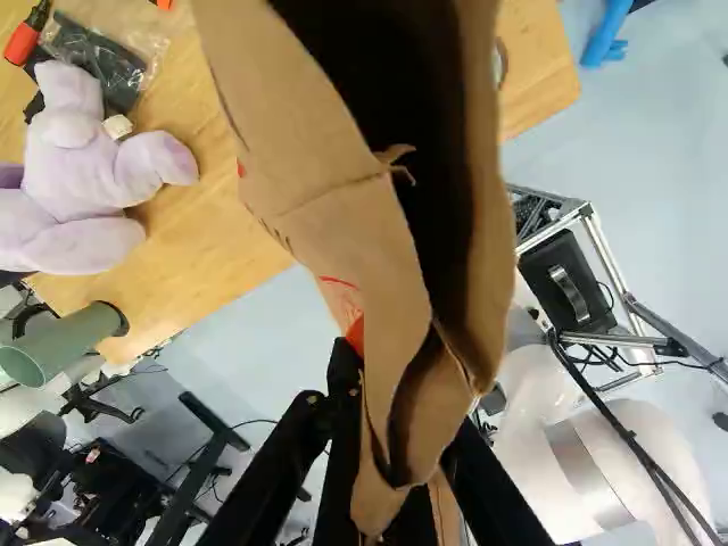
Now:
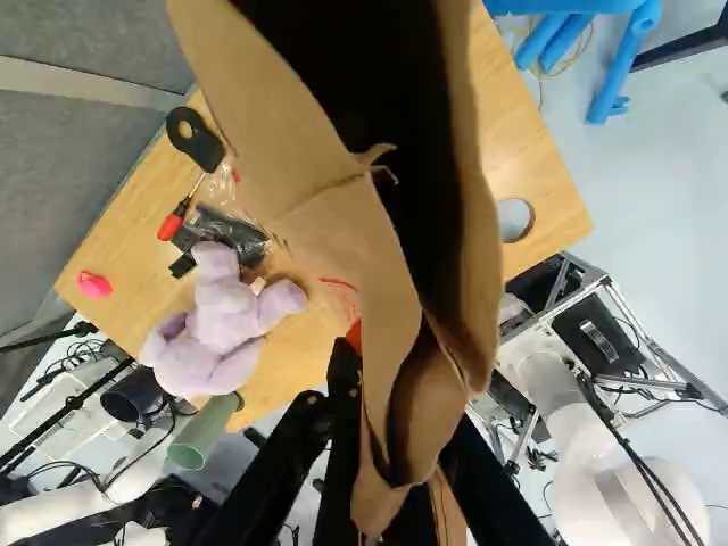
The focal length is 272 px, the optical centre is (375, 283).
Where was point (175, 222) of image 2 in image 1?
[29, 37]
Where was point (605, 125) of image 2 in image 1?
[599, 69]
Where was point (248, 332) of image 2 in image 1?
[100, 193]
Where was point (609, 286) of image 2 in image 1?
[588, 218]
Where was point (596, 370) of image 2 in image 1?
[562, 328]
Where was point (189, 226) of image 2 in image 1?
[45, 45]
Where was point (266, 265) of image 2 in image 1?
[142, 112]
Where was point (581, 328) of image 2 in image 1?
[551, 275]
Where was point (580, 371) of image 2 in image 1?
[547, 326]
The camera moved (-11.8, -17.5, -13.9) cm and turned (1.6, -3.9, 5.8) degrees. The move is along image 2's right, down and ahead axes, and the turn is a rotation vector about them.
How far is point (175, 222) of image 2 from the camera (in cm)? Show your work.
In image 1: (29, 37)
Lens distortion: too large to triangulate
Depth ≈ 52.5 cm
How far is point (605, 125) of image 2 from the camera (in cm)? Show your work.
In image 1: (599, 69)
Lens distortion: too large to triangulate
Depth ≈ 99.0 cm
